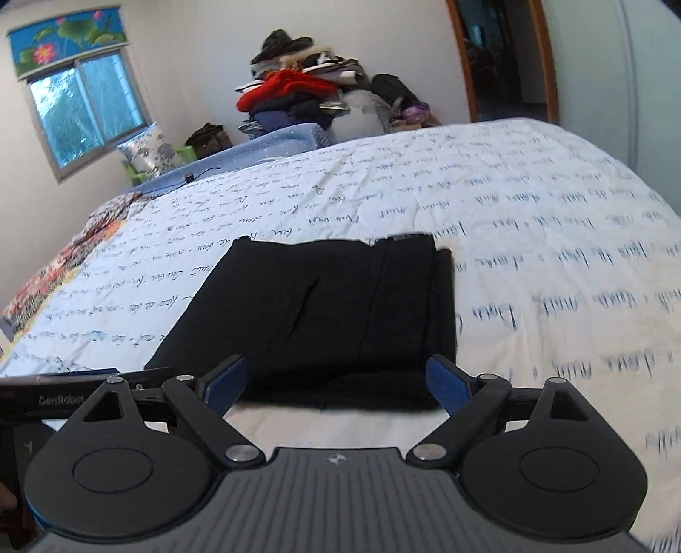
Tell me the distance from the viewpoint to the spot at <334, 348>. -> 22.0 centimeters
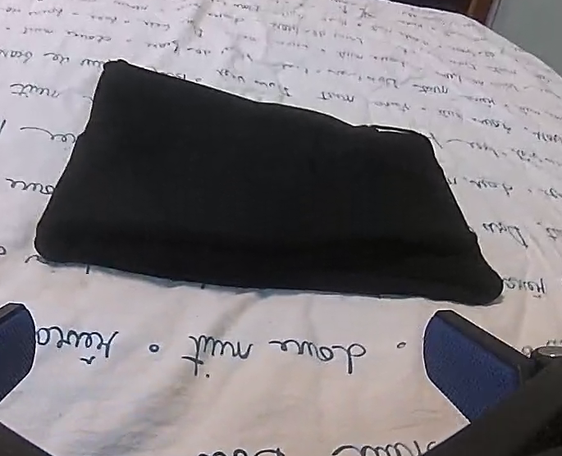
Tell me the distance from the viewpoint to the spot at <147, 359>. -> 26.4 centimeters
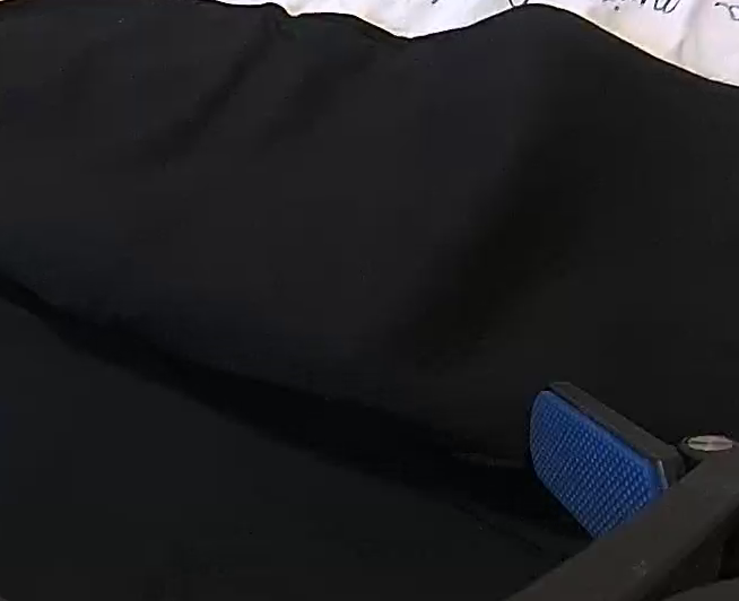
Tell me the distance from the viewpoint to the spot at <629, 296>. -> 22.0 centimeters
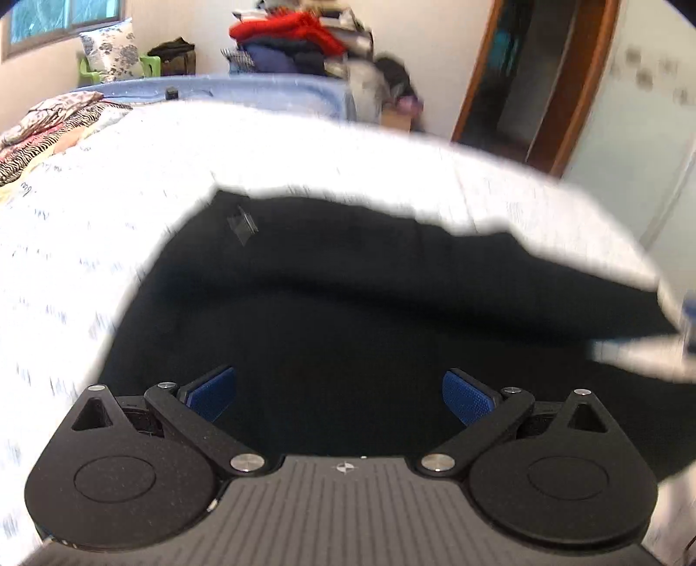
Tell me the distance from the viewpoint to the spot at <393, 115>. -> 197.1 centimeters
